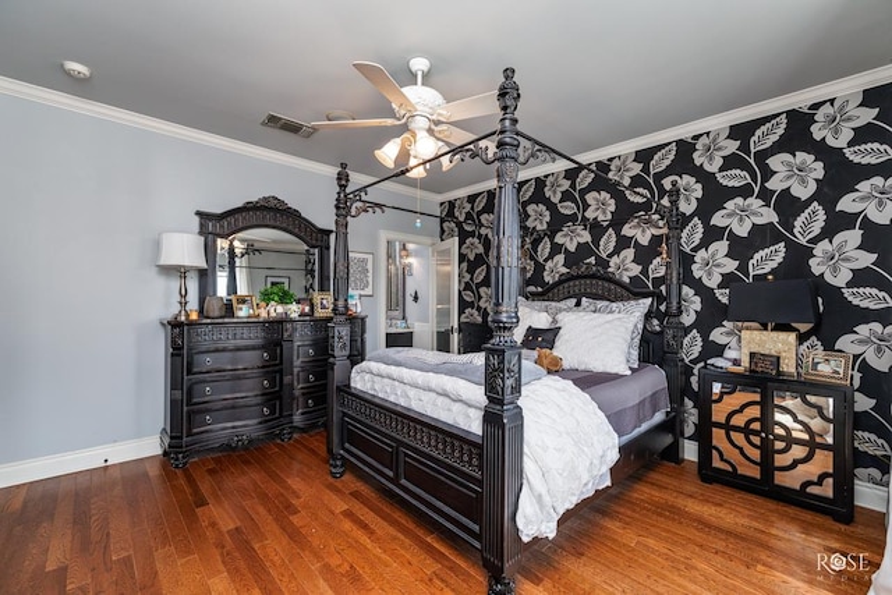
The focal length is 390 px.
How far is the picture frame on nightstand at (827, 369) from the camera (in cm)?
244.3
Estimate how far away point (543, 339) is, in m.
3.363
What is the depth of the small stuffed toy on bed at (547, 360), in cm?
278.5
